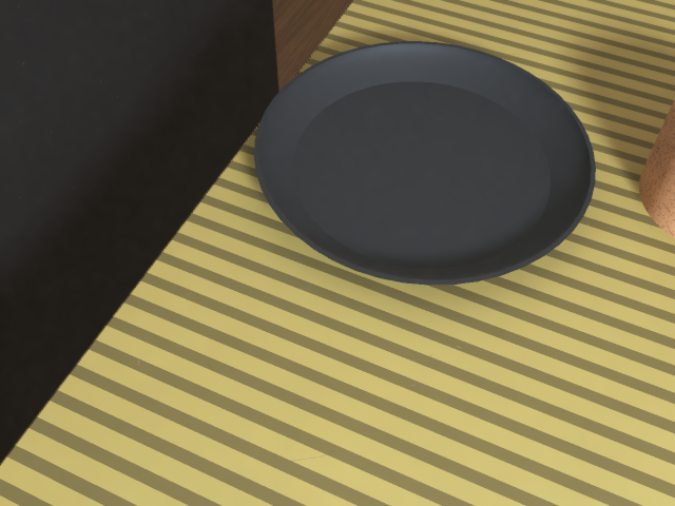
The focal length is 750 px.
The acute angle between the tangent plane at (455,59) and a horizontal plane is 43°.
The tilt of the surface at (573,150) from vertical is 49°.
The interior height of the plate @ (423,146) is 0.7in.
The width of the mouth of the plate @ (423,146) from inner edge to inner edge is 8.4in.
